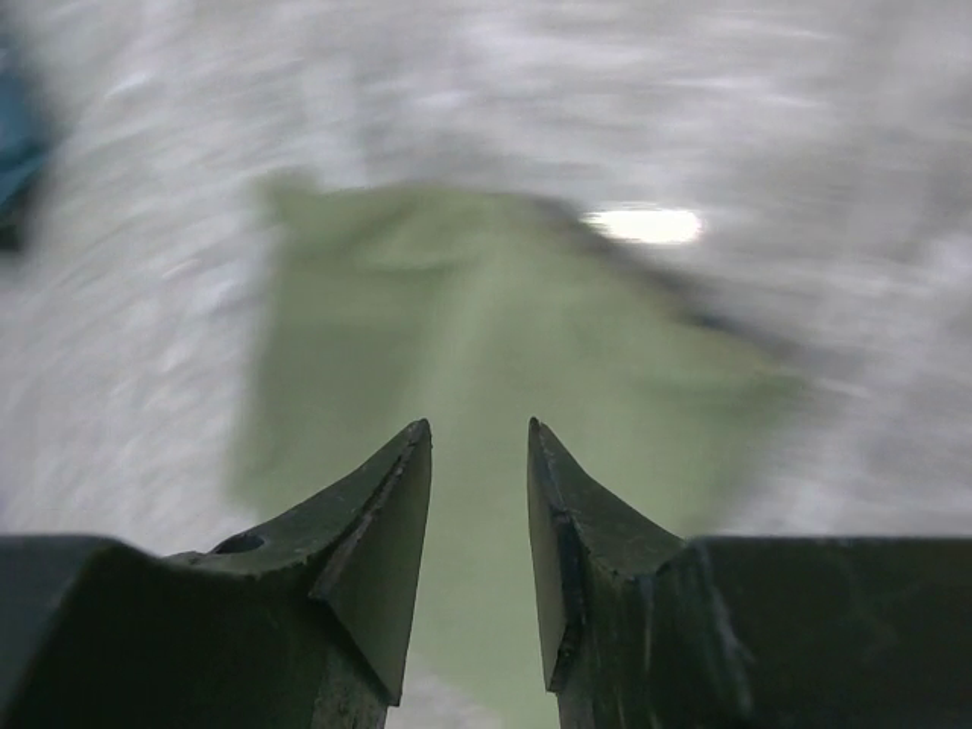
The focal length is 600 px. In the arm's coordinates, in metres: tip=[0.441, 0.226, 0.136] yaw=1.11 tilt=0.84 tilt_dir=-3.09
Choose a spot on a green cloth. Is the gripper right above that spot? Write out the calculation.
Green cloth: pixel (441, 304)
Where the gripper would land: (626, 361)
Gap right in the picture ≈ -0.093 m
Gap up in the picture ≈ 0.021 m
Picture right, in the arm's axes = (cos(yaw), sin(yaw)) = (cos(1.11), sin(1.11)) = (0.445, 0.896)
Picture up, in the arm's axes = (-sin(yaw), cos(yaw)) = (-0.896, 0.445)
Move = gap right × picture right + gap up × picture up = -0.093 × (0.445, 0.896) + 0.021 × (-0.896, 0.445) = (-0.060, -0.074) m
New position = tip + move = (0.441, 0.226) + (-0.060, -0.074) = (0.381, 0.152) m
Distance to move = √((-0.060)² + (-0.074)²) = 0.095 m
Lined up (within 0.02 m)? 0.095 ≥ 0.02, so no
